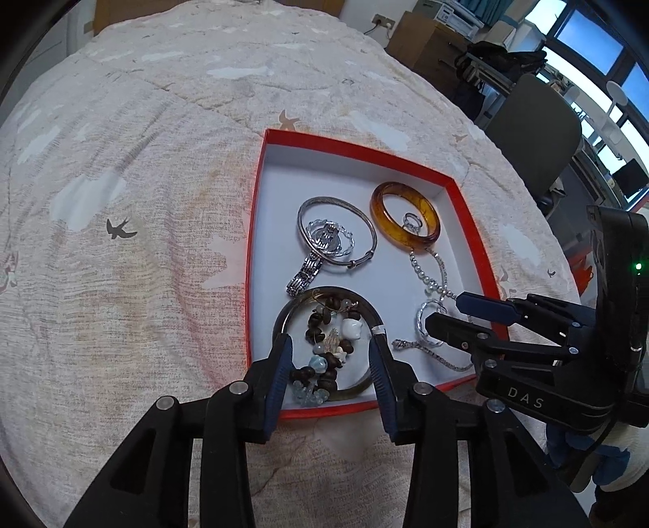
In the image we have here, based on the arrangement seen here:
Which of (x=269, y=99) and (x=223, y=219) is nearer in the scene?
(x=223, y=219)

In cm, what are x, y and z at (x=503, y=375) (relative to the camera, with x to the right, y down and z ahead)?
(8.1, 4.6, 8.9)

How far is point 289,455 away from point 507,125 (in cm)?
124.9

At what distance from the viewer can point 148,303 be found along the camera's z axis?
127mm

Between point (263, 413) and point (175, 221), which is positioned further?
point (175, 221)

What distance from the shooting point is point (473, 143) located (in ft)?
1.334

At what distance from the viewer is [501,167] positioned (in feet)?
1.307

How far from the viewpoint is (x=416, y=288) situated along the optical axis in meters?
0.203

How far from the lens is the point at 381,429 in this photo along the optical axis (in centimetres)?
13.7

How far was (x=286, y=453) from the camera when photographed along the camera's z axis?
117 mm

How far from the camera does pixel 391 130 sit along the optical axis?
1.012 feet

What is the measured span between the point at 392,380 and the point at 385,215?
0.515 feet

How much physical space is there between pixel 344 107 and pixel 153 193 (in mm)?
288

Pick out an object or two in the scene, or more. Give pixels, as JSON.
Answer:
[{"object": "brown bead bracelet", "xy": [325, 353]}]

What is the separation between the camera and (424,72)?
1127 millimetres

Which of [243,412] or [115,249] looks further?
[115,249]

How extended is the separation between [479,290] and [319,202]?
0.170 meters

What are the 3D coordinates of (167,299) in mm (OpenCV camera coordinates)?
(-101, 14, 131)
